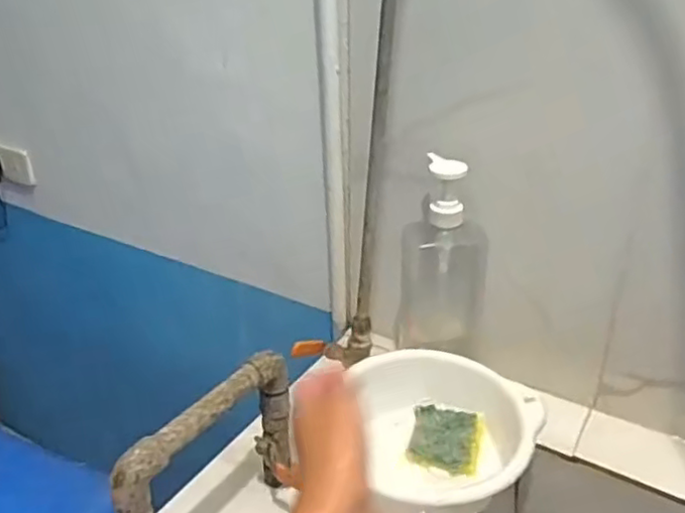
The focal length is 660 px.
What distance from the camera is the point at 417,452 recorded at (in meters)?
0.67

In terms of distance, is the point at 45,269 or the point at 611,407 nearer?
the point at 611,407

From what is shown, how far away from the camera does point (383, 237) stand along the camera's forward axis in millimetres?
808

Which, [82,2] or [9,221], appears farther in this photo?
[9,221]

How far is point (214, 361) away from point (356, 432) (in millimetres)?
816

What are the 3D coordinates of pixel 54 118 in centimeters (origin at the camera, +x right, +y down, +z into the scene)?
(-48.5, -23.3, 110.7)

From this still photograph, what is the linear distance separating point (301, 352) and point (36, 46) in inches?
27.45

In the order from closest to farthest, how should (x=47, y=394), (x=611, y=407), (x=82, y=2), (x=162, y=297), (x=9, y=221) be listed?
(x=611, y=407), (x=82, y=2), (x=162, y=297), (x=9, y=221), (x=47, y=394)

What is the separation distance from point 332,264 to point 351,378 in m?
0.47

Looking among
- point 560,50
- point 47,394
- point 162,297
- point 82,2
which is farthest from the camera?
point 47,394

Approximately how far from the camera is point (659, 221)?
2.062 ft

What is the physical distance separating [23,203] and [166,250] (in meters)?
0.37

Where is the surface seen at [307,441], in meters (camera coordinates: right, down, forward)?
(-0.021, 0.112, 0.396)

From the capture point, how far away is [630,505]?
0.82 meters

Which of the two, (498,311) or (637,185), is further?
(498,311)

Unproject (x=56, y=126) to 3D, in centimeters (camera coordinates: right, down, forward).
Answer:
(-48.5, -22.1, 111.4)

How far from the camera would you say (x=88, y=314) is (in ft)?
4.41

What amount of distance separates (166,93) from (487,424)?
0.63m

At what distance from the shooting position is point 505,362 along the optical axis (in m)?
0.79

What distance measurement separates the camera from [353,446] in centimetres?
38.4

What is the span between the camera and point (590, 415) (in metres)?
0.75

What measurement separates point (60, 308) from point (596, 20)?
1.21 meters

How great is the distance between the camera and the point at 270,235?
976mm
